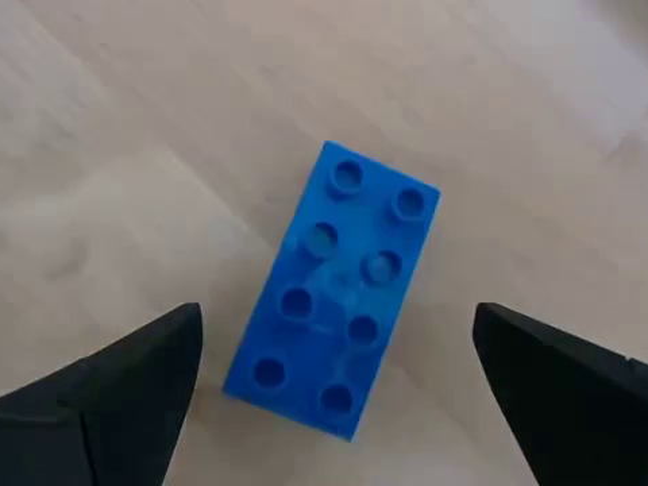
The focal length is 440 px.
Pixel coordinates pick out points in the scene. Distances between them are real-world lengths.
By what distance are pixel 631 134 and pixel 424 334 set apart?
3.84 inches

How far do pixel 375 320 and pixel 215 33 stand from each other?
0.095m

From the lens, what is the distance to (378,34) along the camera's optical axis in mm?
138

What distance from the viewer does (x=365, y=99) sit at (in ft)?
0.439

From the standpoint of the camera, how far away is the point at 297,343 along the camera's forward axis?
0.098 meters

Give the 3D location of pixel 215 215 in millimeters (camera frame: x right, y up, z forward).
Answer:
(-30, 8, 120)

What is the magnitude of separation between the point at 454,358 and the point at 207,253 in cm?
7.6

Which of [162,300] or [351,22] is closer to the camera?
[162,300]

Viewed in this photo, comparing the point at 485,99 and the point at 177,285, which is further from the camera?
the point at 485,99

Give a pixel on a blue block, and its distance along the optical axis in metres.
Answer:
(334,292), 0.102 metres

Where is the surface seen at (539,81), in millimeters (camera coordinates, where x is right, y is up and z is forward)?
(69, 52, 146)

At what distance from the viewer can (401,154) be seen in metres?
0.133

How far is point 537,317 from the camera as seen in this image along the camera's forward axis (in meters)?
0.133

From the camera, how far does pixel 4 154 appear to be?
4.41 inches

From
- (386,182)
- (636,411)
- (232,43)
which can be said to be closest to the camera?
(636,411)

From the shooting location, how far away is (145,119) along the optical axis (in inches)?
4.75

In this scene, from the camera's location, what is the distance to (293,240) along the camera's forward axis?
0.334 ft

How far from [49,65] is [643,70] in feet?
0.617
